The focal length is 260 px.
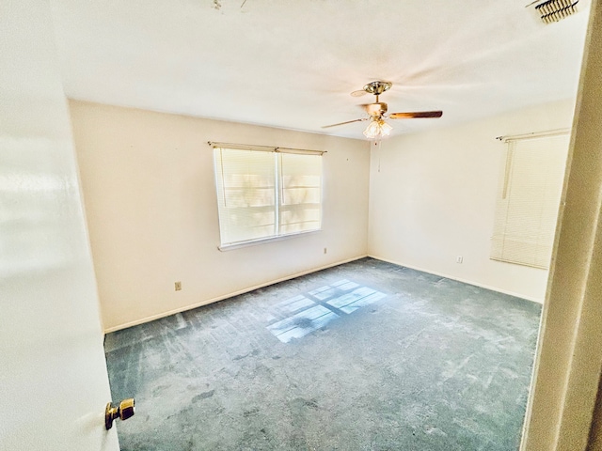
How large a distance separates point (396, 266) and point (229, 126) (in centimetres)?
362

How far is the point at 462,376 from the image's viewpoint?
2.06m

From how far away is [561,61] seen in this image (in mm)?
1815

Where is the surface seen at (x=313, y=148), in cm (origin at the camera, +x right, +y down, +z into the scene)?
(21, -125, 418)

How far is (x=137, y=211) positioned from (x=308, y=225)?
2.44m

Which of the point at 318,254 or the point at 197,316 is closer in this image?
the point at 197,316

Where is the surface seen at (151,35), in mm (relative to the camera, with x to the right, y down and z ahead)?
(-834, -1066, 1435)

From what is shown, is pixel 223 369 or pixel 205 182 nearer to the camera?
pixel 223 369

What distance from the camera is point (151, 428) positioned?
1.66 m

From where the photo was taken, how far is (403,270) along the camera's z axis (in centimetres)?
448

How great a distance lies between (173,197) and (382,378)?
278 centimetres

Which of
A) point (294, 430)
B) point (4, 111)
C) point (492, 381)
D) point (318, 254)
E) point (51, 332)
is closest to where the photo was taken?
point (4, 111)

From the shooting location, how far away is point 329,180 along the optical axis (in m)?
4.48

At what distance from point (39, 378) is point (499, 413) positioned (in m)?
2.43

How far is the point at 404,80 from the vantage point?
2.10 metres

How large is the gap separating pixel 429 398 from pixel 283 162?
10.5ft

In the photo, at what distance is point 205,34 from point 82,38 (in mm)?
691

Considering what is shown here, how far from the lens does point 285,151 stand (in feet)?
12.5

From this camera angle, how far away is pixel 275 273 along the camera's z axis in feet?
13.1

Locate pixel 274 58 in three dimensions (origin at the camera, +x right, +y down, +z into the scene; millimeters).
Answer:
(-180, -1121, 1722)

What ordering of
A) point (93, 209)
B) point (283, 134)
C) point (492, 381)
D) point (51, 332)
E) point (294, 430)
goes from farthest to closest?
point (283, 134), point (93, 209), point (492, 381), point (294, 430), point (51, 332)

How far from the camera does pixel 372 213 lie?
16.9 ft

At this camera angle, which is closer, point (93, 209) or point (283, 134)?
point (93, 209)
